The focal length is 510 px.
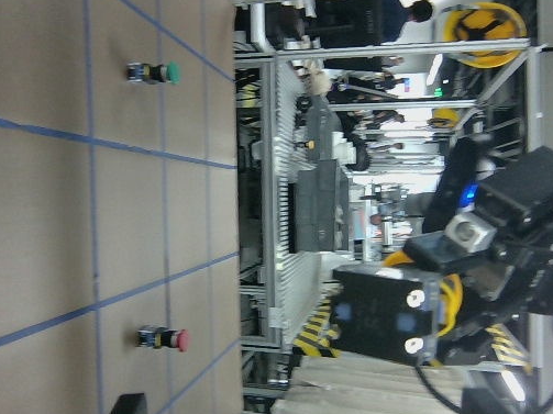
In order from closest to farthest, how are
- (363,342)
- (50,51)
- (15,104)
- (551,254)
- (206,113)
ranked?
(363,342) < (551,254) < (15,104) < (50,51) < (206,113)

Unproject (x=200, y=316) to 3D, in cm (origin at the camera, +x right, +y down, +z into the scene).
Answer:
(-17.4, 25.3, 116.2)

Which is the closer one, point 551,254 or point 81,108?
point 551,254

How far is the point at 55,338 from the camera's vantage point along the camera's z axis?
0.652 metres

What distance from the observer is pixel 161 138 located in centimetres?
95.4

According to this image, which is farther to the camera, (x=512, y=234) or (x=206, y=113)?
(x=206, y=113)

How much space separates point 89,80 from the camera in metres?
0.725

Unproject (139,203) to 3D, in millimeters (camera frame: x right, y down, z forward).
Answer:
(-237, -6, 873)

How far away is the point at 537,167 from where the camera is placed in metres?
0.315

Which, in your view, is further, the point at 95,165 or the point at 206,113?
the point at 206,113

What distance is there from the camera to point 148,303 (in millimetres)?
907

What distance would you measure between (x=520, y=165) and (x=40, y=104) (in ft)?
1.783

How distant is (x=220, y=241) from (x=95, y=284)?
569 millimetres

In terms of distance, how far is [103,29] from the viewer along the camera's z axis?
76.1 centimetres

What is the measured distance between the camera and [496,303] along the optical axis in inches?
13.45

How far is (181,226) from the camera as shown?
105.6cm

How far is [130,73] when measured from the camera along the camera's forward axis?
0.840 meters

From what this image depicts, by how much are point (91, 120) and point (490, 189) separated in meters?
0.590

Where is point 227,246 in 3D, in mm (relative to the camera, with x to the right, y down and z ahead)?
(-131, 105, 1348)

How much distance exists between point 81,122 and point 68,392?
0.372 metres

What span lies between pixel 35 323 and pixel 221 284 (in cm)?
71.0

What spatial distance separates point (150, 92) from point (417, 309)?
2.455 ft

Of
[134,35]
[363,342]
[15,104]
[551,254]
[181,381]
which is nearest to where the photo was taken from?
[363,342]
